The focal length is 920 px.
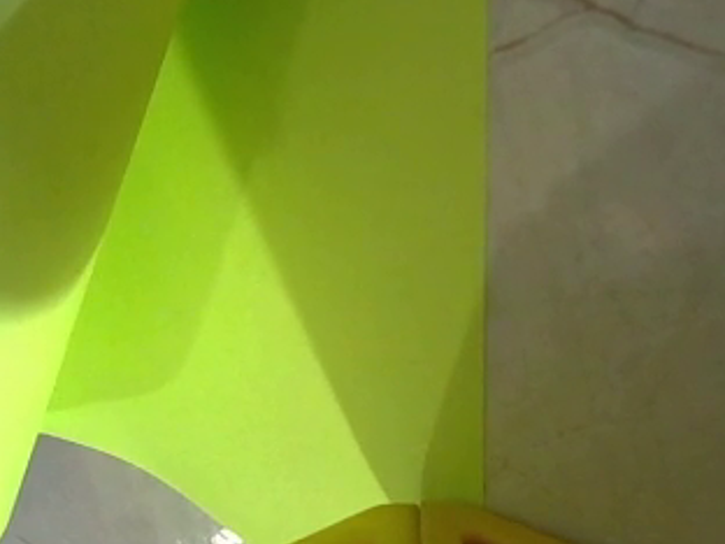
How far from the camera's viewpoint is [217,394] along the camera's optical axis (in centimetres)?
11.5

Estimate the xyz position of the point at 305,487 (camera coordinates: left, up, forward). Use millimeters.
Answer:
(6, -25, 108)

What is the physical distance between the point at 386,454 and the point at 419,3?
4.6 centimetres

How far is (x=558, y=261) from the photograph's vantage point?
0.070m

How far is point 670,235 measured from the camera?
62 mm

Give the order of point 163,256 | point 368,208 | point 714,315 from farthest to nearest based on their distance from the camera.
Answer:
1. point 163,256
2. point 368,208
3. point 714,315

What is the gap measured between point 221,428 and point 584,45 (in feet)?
0.243

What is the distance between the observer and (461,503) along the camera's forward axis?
0.292 feet

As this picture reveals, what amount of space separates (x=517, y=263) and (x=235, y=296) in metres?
0.040

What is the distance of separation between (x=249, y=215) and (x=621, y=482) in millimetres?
45

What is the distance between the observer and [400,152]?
7.6cm

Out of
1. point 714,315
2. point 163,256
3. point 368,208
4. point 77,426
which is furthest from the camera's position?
point 77,426

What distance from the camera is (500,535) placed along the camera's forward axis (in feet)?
0.272

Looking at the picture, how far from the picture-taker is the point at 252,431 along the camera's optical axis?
4.41 inches

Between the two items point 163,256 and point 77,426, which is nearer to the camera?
point 163,256

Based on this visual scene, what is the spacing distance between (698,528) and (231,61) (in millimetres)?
58

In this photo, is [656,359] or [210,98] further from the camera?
[210,98]

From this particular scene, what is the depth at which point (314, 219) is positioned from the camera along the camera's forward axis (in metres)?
0.088

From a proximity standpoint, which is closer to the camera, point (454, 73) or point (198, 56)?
point (454, 73)

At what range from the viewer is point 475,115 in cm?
7.0

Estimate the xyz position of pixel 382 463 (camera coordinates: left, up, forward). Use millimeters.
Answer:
(-2, -20, 95)

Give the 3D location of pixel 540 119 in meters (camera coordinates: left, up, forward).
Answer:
(-0.013, 0.011, 0.066)
